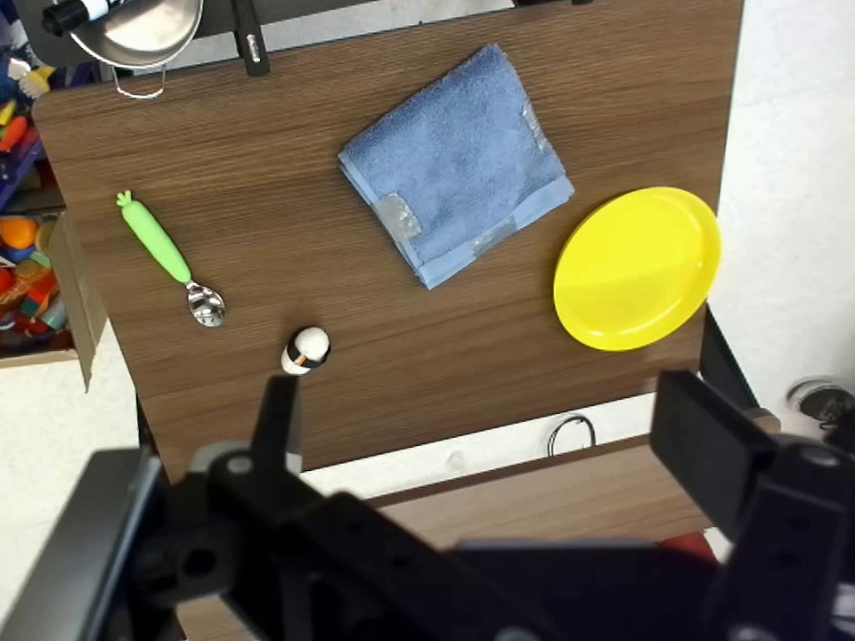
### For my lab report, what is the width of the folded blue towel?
16.2 cm

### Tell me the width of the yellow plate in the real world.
18.4 cm

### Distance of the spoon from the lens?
56.7 cm

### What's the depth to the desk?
59.5 cm

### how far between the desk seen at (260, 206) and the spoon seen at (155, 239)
9.7 cm

